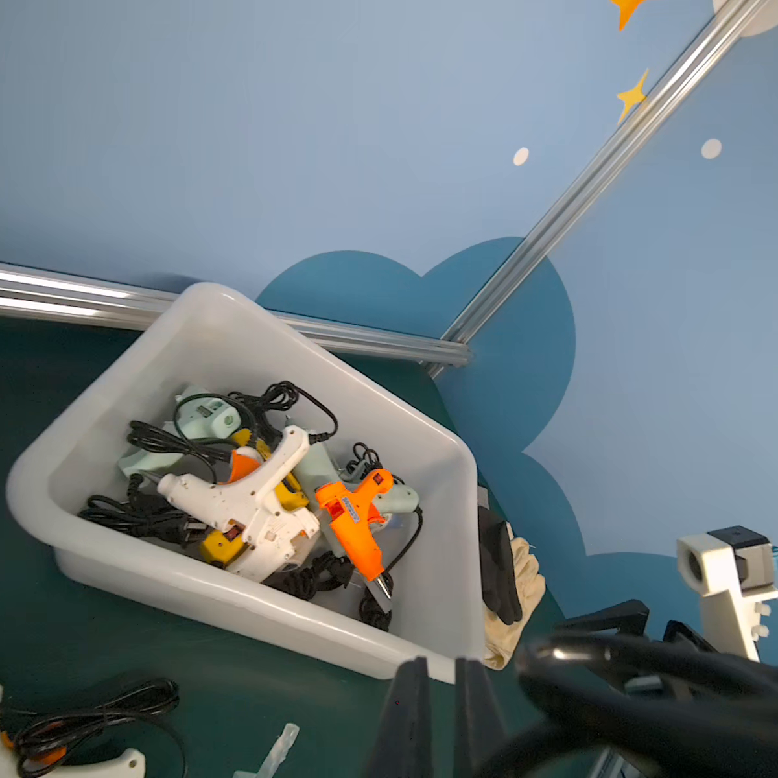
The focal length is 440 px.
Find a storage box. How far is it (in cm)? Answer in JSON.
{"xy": [217, 344], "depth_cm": 48.0}
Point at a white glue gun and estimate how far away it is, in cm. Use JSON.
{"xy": [238, 504], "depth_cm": 38.5}
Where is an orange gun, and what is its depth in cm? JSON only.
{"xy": [351, 509], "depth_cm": 44.0}
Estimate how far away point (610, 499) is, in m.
0.750
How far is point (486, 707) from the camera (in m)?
0.077
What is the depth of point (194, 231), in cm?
46.4
